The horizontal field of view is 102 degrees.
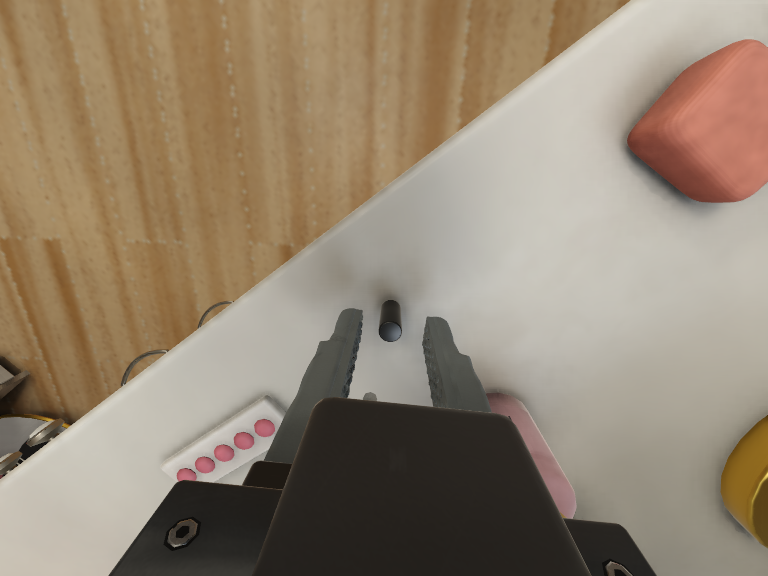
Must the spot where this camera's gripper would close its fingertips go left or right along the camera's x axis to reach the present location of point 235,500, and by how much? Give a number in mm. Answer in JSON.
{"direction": "left", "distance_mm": 30}

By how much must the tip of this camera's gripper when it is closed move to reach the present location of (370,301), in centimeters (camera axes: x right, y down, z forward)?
(-1.3, -1.2, 2.7)

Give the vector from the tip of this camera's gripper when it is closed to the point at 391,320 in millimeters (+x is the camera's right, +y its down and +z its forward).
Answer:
(-1, -4, -2)

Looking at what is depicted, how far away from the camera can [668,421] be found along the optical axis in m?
0.216

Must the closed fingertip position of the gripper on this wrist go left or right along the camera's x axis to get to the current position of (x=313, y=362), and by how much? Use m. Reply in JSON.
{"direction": "left", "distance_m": 0.030}

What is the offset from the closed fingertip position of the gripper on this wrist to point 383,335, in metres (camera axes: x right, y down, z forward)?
(-0.005, 0.004, -0.001)

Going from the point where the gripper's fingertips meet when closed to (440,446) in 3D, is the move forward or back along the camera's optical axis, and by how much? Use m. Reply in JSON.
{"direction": "back", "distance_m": 0.126}

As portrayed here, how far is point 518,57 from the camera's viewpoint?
0.803 m

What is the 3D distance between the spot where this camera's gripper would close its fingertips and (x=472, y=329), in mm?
60

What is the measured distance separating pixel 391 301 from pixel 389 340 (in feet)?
0.101

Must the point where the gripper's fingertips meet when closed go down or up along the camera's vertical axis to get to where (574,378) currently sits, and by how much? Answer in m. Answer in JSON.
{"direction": "down", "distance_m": 0.039}

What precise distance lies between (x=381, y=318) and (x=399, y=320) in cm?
1.0

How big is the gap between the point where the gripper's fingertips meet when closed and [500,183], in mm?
97

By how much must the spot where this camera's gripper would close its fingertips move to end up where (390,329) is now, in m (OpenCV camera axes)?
(-0.001, 0.001, -0.002)

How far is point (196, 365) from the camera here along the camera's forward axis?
0.213 metres

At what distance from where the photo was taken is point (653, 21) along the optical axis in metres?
0.145

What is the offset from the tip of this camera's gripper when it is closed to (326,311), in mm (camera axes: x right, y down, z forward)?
(-41, -6, 30)

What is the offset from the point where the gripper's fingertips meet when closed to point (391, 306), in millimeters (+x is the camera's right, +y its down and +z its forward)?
(0, -10, 16)

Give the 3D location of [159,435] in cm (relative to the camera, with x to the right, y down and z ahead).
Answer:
(-16.8, 11.0, 23.5)
